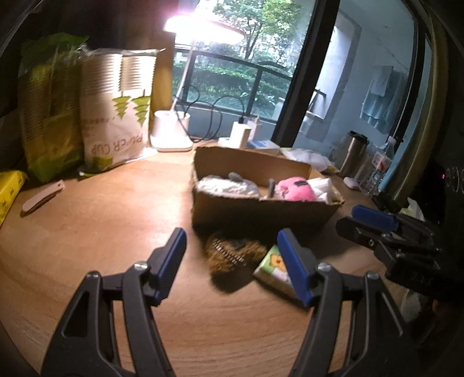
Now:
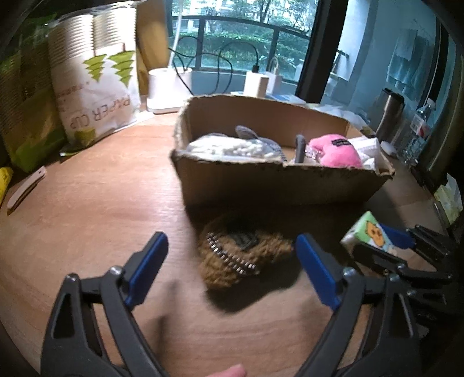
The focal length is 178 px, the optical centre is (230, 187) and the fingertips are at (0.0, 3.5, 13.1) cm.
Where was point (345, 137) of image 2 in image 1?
[306, 178]
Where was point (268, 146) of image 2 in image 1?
[249, 187]
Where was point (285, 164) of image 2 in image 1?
[260, 199]
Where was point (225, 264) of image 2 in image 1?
[225, 257]
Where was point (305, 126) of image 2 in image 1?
[277, 169]
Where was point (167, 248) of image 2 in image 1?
[185, 246]
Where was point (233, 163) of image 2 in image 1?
[230, 198]
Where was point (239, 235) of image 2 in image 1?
[233, 241]
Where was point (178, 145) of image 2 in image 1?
[195, 184]
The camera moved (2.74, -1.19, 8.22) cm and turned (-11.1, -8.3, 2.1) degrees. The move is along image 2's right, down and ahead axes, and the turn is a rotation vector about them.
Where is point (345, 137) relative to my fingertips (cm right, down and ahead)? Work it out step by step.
Same point in image 1: (306, 178)
Lens distortion: too large to triangulate
Estimated depth ≈ 25.3 cm
Right of the camera ≈ 20.0 cm
Down from the camera ≈ -8.7 cm
Offset = (right, down, depth) − fingertips = (20.0, -8.7, 25.3) − (0.0, 3.5, 13.1) = (20.0, -12.2, 12.2) cm
Is that point where the fingertips would close? no
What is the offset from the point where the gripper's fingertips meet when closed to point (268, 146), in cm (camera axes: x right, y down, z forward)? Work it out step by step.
Same point in image 1: (249, 187)
Lens distortion: small
With the camera's turn undone = (249, 187) rotated by (11.1, 8.3, -2.1) degrees = (276, 150)
Disparity in x = 276 − 268 = 8 px, too small to triangulate
Estimated depth ≈ 14.9 cm
Right of the camera = (x − centre x) × depth ÷ focal length = (268 − 230) × 14.9 ÷ 178 = 3.2 cm
Down from the camera = (y − centre y) × depth ÷ focal length = (146 − 187) × 14.9 ÷ 178 = -3.4 cm
Offset = (right, down, depth) − fingertips = (3.2, -3.4, 14.9) − (0.0, 3.5, 13.1) = (3.2, -6.9, 1.8) cm
Is that point where the fingertips would close? no
